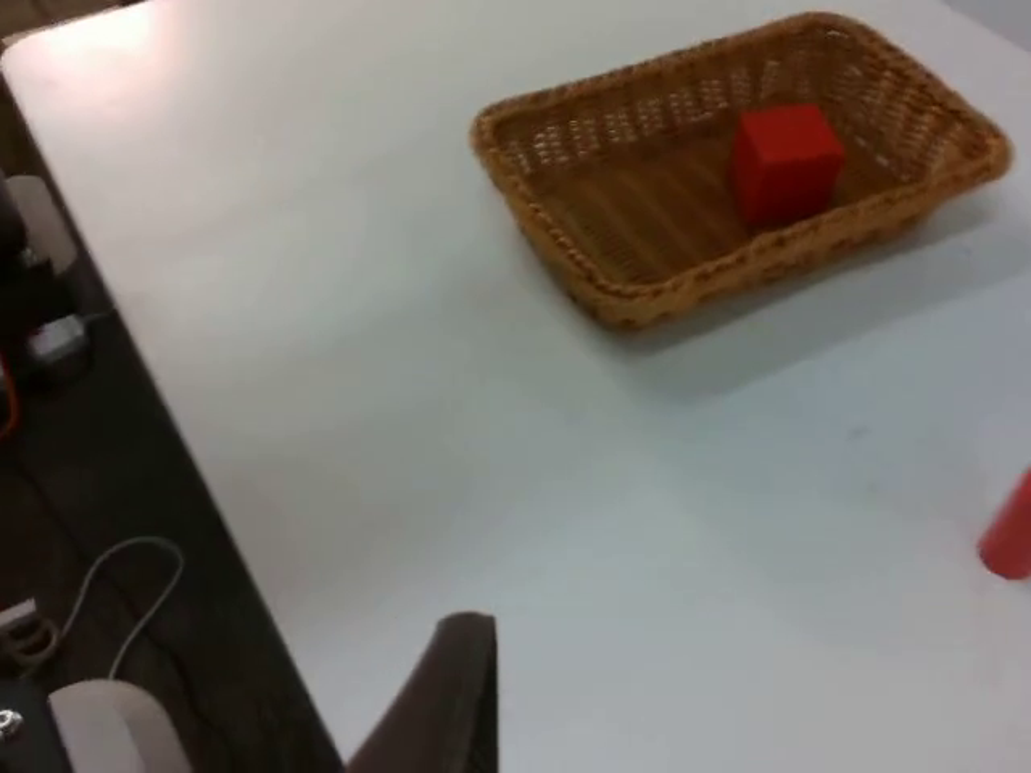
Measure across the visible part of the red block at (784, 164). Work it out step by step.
Physical size ≈ 6.6 cm
Endpoints: (731, 172), (843, 156)
Size in pixels = √((843 - 731)² + (172 - 156)²) = 113 px
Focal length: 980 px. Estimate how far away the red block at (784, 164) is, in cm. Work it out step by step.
Depth = focal length × physical size / size in pixels = 980 × 6.6 / 113 = 57.2 cm
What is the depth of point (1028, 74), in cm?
74.0
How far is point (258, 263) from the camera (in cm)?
62.1
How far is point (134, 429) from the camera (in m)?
1.53
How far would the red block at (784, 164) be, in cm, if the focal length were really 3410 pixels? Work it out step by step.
Depth = focal length × physical size / size in pixels = 3410 × 6.6 / 113 = 199.2 cm
